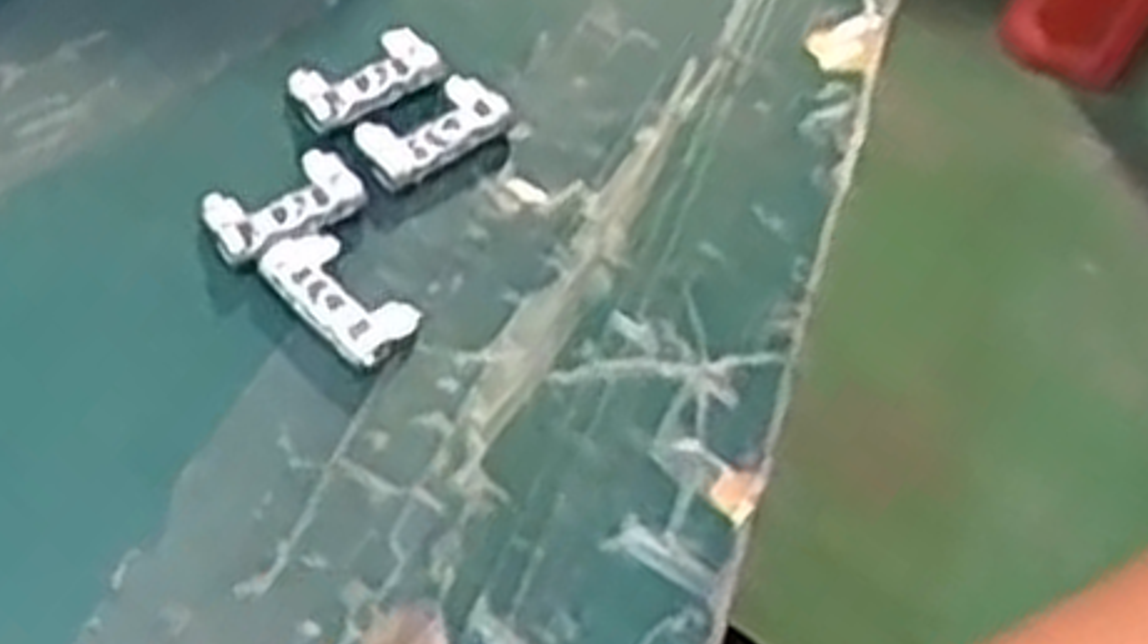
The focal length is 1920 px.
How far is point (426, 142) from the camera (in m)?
0.386
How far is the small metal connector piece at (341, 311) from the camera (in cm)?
36.5
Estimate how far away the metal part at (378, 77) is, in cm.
39.8
